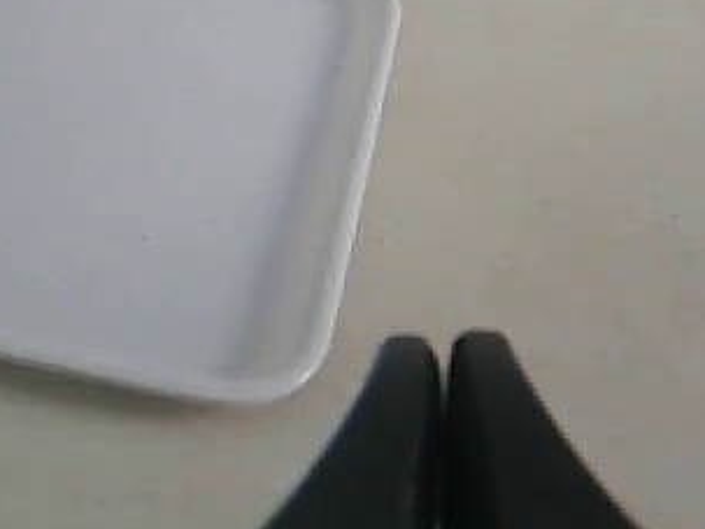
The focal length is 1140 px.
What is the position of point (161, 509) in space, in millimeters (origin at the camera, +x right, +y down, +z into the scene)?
(-49, 63, 319)

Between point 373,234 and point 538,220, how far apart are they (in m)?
0.069

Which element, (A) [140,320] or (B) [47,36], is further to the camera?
(B) [47,36]

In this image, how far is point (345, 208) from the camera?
16.09 inches

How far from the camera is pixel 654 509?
351mm

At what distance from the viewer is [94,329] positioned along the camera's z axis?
358 millimetres

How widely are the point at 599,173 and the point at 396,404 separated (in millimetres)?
383

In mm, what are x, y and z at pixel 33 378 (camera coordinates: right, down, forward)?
(-89, 31, 341)

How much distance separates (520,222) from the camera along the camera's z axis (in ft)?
1.428

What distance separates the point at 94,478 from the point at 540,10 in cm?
34.1

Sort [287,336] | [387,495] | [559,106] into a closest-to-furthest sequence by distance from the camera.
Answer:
[387,495], [287,336], [559,106]

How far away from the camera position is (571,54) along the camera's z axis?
0.535 metres

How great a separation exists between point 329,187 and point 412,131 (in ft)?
0.187

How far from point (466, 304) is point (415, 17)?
0.186m

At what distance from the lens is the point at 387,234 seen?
16.32 inches

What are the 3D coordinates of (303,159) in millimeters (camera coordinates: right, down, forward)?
(-19, -39, 435)

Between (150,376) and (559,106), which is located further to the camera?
(559,106)

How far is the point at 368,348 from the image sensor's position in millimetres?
374

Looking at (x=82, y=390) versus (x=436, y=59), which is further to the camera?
(x=436, y=59)

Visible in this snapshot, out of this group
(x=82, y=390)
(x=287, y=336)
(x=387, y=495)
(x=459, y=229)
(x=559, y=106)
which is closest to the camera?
(x=387, y=495)

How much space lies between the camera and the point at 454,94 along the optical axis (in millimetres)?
489

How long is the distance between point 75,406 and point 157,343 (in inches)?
1.25

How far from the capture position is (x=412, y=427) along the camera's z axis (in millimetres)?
97
